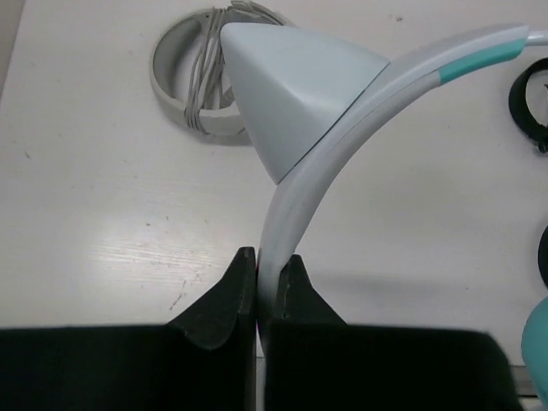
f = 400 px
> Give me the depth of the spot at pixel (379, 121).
11.0 cm
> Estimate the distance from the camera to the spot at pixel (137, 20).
59.7 cm
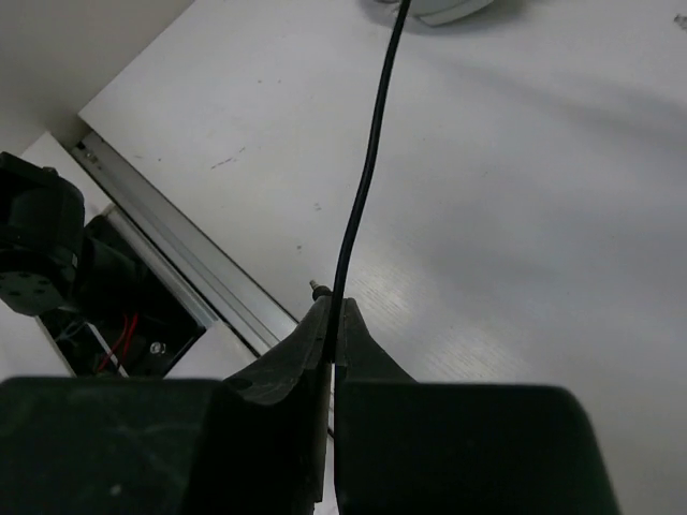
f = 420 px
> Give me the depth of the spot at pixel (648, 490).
22.6 cm
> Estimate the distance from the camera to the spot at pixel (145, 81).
52.9 cm
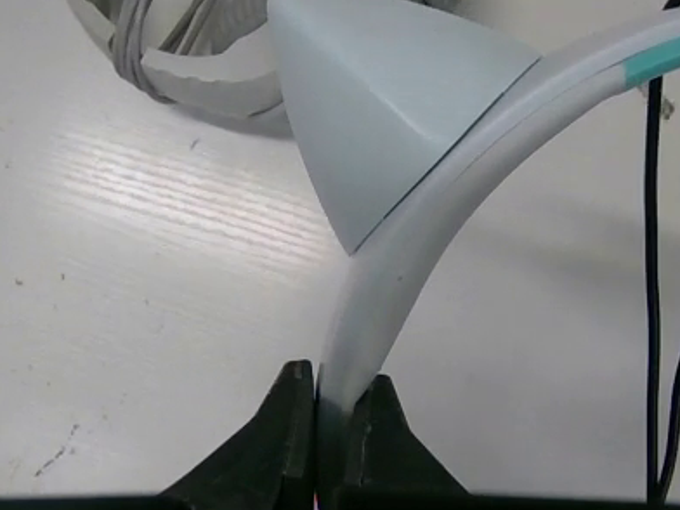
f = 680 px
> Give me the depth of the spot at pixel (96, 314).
40.7 cm
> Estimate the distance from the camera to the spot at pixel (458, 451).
40.5 cm
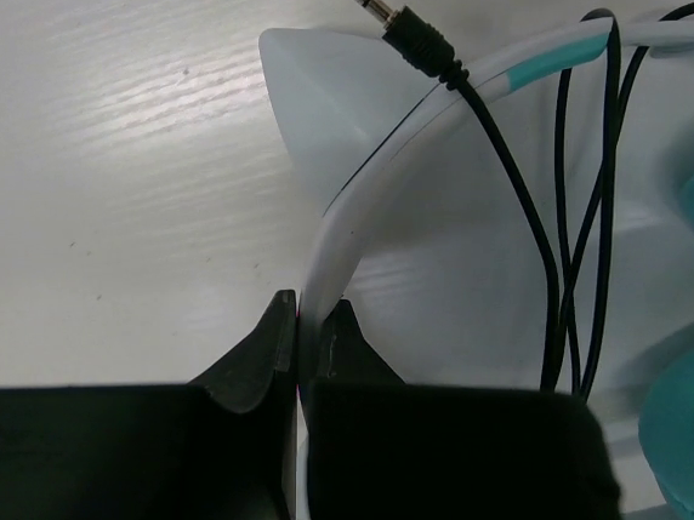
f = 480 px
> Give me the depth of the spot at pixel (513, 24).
14.6 cm
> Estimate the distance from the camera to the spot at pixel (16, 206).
16.9 cm
